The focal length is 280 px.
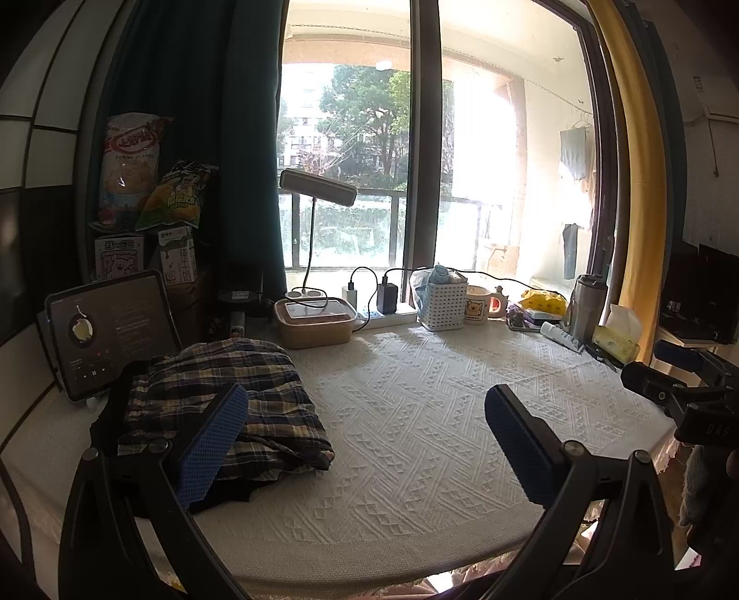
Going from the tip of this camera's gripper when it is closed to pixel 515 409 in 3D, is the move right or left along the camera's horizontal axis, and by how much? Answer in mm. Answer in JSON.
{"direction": "right", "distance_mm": 52}

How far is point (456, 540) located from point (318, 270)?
0.765 meters

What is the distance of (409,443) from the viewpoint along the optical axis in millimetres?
325

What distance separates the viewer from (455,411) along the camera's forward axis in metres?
0.382

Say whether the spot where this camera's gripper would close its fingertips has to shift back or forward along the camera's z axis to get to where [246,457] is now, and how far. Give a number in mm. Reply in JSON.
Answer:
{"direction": "forward", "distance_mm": 92}

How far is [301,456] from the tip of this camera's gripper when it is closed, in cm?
17.9

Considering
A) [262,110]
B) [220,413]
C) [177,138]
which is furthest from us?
[177,138]

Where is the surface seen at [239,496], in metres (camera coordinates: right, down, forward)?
(-0.129, 0.195, 0.221)

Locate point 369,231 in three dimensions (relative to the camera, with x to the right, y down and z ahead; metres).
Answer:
(0.010, -0.223, 0.832)

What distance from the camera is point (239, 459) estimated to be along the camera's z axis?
0.218 metres

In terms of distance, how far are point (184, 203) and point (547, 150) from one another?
2072mm

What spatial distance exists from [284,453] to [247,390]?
3.97 inches

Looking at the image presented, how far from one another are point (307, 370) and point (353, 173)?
0.552 m

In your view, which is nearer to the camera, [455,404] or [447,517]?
[447,517]

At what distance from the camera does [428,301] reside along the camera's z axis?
2.071ft

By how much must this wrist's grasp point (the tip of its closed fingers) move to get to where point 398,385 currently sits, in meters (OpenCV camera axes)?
(0.053, 0.094, 0.317)

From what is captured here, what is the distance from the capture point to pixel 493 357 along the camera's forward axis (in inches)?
20.86

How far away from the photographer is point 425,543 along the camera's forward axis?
0.633ft

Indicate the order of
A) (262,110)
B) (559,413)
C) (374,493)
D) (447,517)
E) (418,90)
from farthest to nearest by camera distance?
1. (418,90)
2. (262,110)
3. (559,413)
4. (374,493)
5. (447,517)

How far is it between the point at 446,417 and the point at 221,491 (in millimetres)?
308

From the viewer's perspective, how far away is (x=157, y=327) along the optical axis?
1.301 feet

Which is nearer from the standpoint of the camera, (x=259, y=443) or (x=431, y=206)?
(x=259, y=443)

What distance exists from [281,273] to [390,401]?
37.0 cm

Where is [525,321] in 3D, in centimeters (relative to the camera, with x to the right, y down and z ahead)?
(42.0, 4.2, 66.4)

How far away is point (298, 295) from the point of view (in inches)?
24.91

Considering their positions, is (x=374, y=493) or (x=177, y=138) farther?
(x=177, y=138)

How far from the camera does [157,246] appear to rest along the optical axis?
0.437 metres
